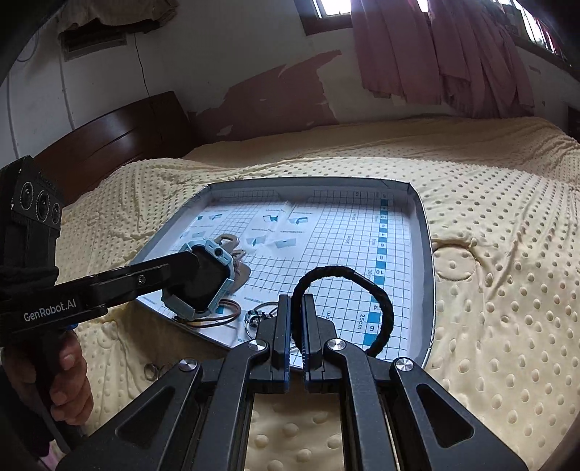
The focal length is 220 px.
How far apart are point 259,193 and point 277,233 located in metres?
0.106

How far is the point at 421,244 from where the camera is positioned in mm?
194

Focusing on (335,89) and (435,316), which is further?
(335,89)

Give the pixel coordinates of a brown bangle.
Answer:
[221,319]

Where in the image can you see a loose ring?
[150, 371]

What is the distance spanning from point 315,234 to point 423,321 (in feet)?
0.524

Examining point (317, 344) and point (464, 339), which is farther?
point (464, 339)

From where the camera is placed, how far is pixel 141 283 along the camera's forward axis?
97 mm

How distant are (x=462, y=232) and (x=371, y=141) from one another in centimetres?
63.1

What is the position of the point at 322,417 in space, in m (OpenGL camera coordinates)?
(0.020, -0.112, -0.112)

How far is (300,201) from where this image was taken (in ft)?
1.078

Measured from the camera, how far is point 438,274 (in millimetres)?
182

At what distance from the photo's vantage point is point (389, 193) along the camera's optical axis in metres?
0.279

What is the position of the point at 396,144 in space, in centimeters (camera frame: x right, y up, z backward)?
(35.7, 34.0, -64.0)

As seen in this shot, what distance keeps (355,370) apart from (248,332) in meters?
0.139

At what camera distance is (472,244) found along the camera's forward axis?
18.1 centimetres

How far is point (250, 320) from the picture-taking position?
0.632 ft

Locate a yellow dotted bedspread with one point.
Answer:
(489, 290)

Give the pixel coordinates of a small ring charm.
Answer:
(254, 319)

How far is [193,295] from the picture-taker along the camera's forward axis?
13.8 cm

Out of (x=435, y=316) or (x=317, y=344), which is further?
(x=435, y=316)

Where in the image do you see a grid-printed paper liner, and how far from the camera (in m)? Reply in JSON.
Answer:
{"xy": [326, 246], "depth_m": 0.243}

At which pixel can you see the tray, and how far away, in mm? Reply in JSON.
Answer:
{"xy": [426, 261], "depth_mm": 170}
